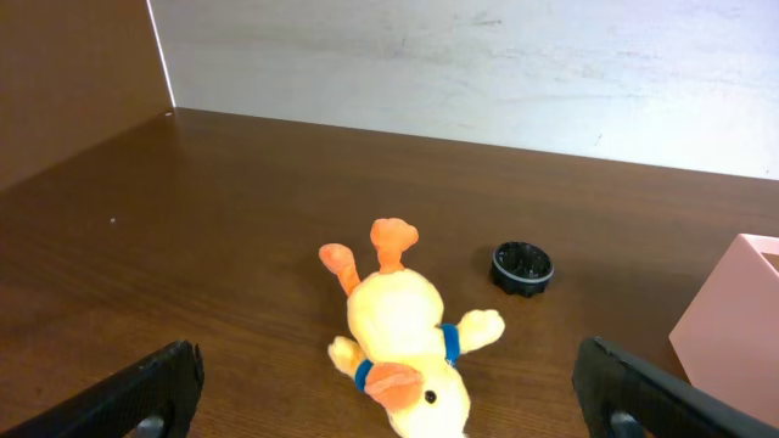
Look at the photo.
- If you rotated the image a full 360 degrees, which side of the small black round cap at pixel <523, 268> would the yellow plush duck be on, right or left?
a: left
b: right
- a
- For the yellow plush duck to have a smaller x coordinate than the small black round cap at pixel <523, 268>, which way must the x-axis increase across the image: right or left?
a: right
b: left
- a
